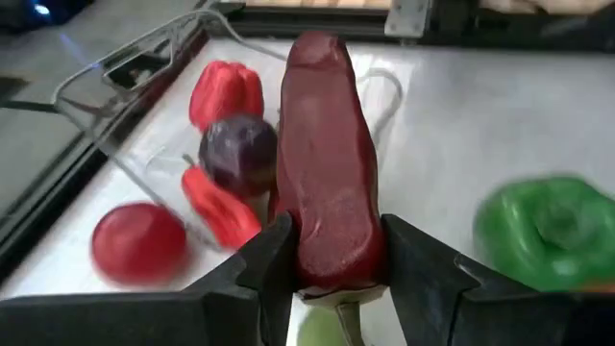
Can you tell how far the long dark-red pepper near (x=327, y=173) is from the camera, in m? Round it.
0.11
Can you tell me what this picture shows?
A black gripper holds a long dark-red item above a pale surface, with a wire rack and several red, purple and green vegetable-like items around it.
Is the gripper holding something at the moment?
Yes, it is holding something between its fingers.
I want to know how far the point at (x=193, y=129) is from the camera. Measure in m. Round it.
0.36
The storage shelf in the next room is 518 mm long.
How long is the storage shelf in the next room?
The storage shelf in the next room is 518 mm long.
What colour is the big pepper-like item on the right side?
Bright green.
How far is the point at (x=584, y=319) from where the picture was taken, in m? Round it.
0.04
